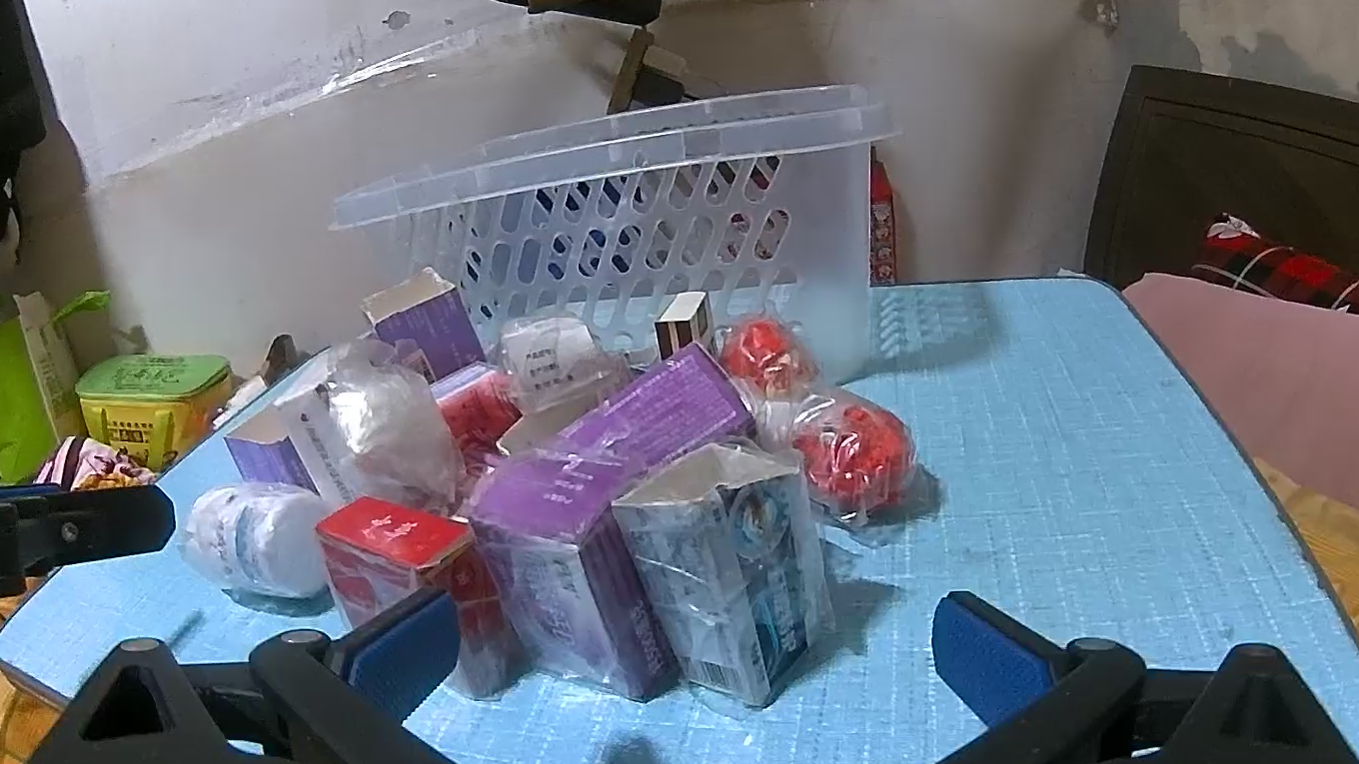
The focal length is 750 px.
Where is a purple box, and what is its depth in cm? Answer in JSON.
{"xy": [555, 547], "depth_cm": 16.9}
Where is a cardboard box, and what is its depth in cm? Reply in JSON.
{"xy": [427, 313], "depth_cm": 29.2}
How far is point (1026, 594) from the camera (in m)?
0.204
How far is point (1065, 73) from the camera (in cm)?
103.8
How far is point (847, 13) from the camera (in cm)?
98.1
